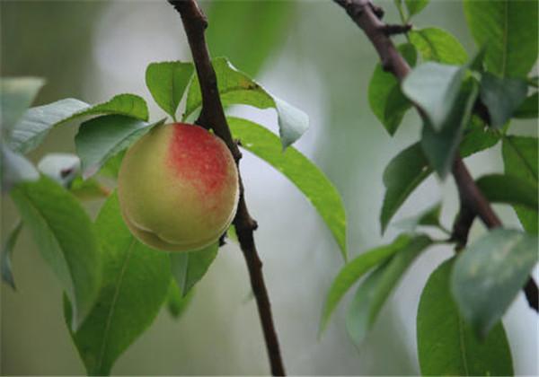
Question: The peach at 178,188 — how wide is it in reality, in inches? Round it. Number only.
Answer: 2

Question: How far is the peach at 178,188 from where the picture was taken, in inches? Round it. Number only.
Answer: 24

